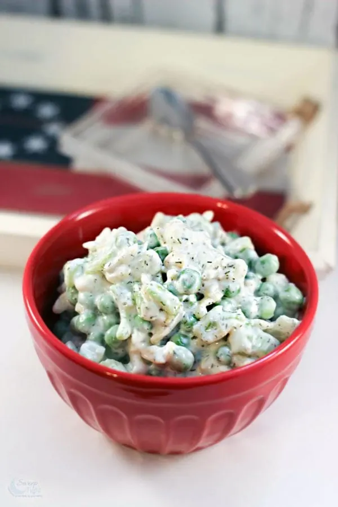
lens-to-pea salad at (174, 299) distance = 41 centimeters
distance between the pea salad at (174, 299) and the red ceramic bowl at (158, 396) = 4 centimeters
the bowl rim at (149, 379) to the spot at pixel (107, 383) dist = 2 centimeters
